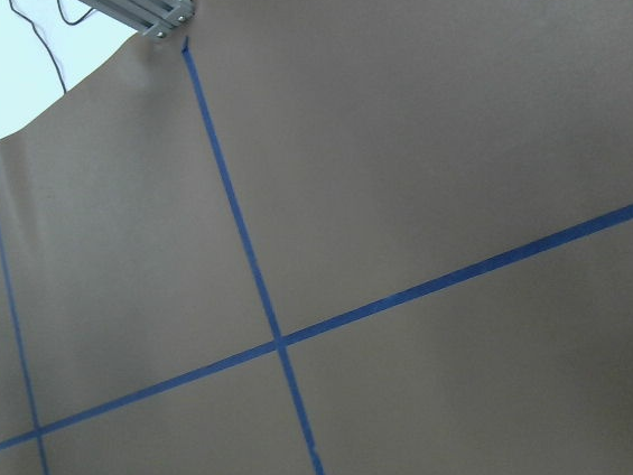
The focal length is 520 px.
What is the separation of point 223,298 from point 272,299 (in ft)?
0.201

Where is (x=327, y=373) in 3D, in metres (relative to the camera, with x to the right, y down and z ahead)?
(0.010, 0.126, 0.479)

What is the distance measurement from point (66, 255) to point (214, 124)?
0.276 m

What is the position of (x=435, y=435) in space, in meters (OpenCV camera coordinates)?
(0.098, 0.164, 0.429)

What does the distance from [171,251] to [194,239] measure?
0.035 meters

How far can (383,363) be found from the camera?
0.454 m

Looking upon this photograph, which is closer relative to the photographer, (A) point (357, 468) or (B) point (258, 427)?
(A) point (357, 468)

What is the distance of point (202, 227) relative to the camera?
0.560 m

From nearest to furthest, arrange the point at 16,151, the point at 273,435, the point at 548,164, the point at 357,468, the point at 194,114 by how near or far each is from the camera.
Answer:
the point at 548,164
the point at 357,468
the point at 273,435
the point at 194,114
the point at 16,151

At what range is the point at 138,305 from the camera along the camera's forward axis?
1.970 feet

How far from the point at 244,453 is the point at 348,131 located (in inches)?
13.08

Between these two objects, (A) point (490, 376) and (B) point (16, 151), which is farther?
(B) point (16, 151)

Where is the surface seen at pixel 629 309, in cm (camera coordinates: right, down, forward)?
(22.3, 5.2, 36.6)

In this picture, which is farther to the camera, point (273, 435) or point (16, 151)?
point (16, 151)

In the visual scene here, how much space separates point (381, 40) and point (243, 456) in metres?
0.422

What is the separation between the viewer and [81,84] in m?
0.666

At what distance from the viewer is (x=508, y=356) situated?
0.404 meters

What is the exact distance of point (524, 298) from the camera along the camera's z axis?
0.400m

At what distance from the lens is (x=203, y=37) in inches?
22.52

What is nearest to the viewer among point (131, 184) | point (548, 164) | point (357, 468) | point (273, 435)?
point (548, 164)

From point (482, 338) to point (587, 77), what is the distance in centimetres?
21.6

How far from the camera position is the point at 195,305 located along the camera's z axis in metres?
0.560

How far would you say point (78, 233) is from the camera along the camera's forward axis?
657 mm
